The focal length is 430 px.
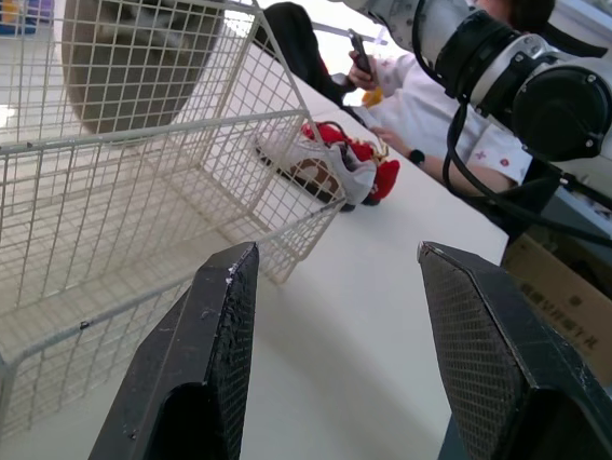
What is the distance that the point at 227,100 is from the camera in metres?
0.372

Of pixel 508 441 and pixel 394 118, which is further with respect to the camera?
pixel 394 118

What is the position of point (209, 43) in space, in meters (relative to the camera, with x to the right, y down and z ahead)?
(-0.071, -0.139, 0.310)

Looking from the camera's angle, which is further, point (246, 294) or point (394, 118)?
point (394, 118)

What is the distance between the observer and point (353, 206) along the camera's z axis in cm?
55.7

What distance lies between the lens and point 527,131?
288 mm

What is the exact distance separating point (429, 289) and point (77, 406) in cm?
22.7

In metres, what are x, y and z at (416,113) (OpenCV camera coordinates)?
(0.282, -0.298, 1.082)

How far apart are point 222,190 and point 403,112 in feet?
2.615

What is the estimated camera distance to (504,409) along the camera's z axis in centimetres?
6.2

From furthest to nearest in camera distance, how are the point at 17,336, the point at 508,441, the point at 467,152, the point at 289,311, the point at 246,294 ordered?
the point at 467,152, the point at 289,311, the point at 17,336, the point at 246,294, the point at 508,441

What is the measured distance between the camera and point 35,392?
21.0 centimetres

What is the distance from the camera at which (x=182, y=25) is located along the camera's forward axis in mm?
285

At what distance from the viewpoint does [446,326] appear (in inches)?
3.38

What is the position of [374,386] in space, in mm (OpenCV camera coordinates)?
(57, 130, 356)

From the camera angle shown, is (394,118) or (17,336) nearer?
(17,336)

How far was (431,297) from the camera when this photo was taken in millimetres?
97

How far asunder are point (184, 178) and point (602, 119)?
348 millimetres

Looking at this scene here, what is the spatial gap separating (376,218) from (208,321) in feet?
1.724

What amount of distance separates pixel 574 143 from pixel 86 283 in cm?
34.3

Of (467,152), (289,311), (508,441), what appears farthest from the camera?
(467,152)

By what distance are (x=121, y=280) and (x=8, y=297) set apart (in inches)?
2.81

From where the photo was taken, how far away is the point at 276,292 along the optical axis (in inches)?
15.13
